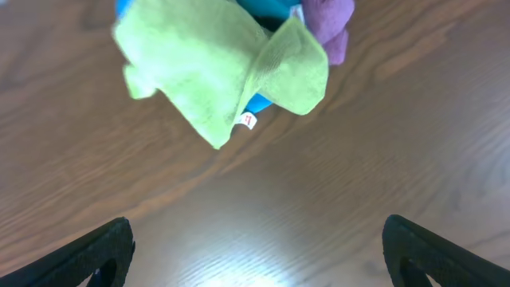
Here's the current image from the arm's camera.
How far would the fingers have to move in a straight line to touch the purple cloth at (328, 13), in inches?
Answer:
8.8
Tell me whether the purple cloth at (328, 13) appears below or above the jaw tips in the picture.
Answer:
above
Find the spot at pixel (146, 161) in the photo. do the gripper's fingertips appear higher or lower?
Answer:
lower
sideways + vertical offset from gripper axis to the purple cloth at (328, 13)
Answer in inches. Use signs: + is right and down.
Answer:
2.7, -3.2
